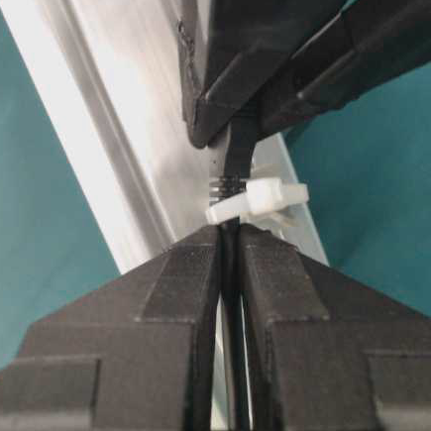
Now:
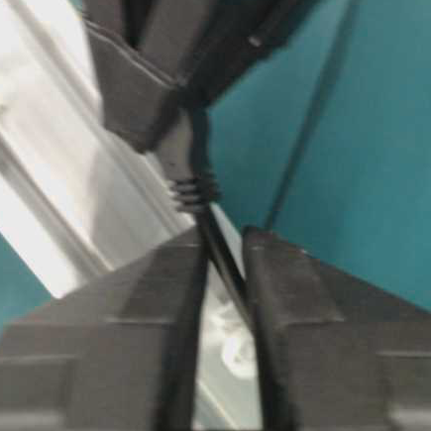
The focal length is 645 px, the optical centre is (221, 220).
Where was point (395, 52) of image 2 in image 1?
out of view
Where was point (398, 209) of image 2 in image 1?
out of view
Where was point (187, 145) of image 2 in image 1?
moved
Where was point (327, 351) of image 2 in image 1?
on the gripper
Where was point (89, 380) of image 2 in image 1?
on the gripper
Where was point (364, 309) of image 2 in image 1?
on the gripper
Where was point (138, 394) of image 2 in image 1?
on the gripper
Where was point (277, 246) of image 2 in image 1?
on the gripper
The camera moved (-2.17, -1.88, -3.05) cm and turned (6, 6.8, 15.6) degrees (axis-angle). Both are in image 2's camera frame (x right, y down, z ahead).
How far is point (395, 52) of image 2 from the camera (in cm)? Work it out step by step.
Match in image 1: out of view, so can't triangulate
Depth by eye ≈ 26.1 cm
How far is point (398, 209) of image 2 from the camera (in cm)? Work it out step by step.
Match in image 1: out of view, so can't triangulate
Depth by eye ≈ 26.5 cm
